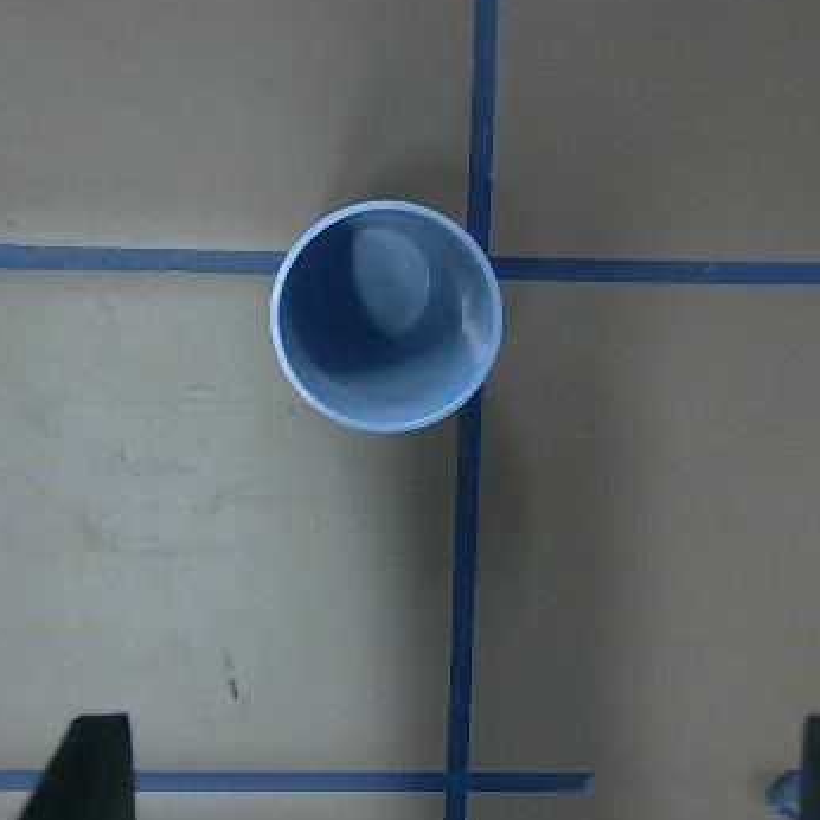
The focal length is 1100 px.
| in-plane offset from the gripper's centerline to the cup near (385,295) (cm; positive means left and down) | [+1.0, -4.4] |
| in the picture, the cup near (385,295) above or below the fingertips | above |
